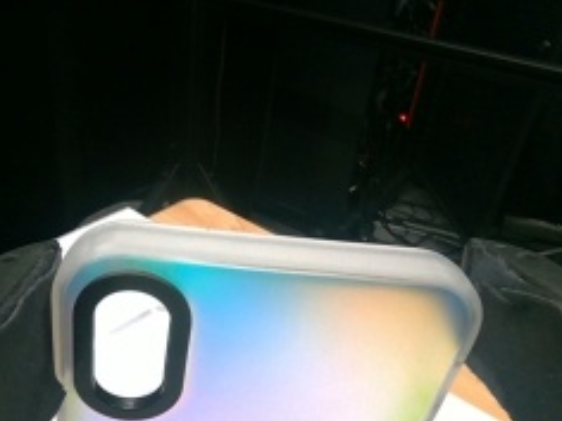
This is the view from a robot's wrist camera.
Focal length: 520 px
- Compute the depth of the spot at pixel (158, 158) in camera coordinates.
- I'd estimate 60.2 in.
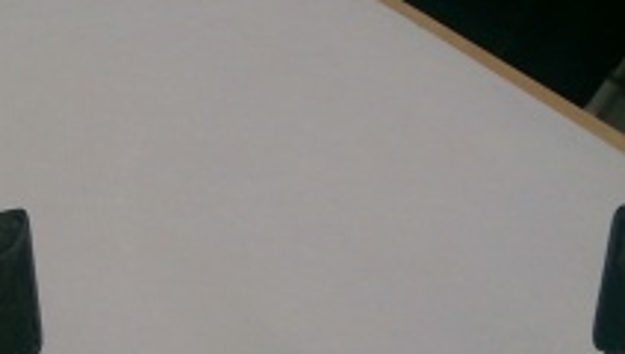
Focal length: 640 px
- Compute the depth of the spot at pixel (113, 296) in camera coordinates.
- I'd estimate 7.9 in.
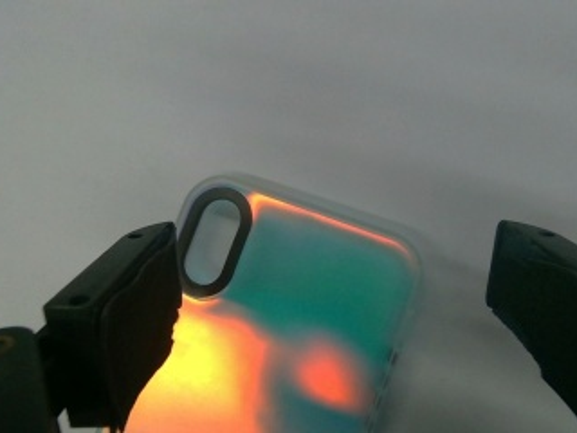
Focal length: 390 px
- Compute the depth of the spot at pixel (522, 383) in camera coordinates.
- I'd estimate 4.6 in.
